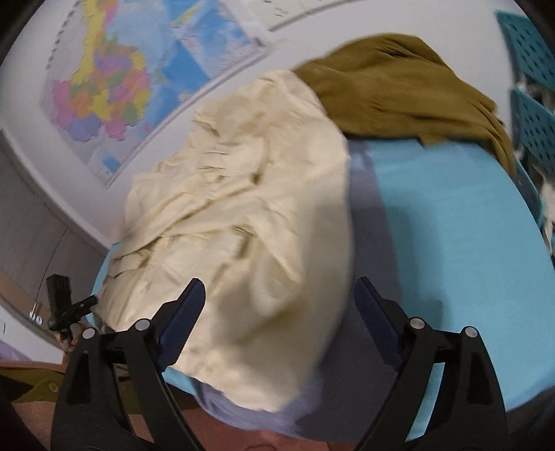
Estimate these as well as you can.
Q: Estimate the camera's range to the surface at [296, 114].
A: Approximately 0.242 m
Q: Tell me the distance between the surface at [296, 114] and the surface at [365, 156].
A: Approximately 0.099 m
Q: Depth order question: does the surface at [138, 97] come after the surface at [365, 156] going away from the camera?
A: Yes
Q: Depth to the surface at [392, 229], please.
A: Approximately 0.167 m
Q: Along the viewing direction, how far away is the surface at [134, 115]?
A: Approximately 0.461 m
Q: Need depth of the surface at [391, 105] from the camera.
A: Approximately 0.176 m
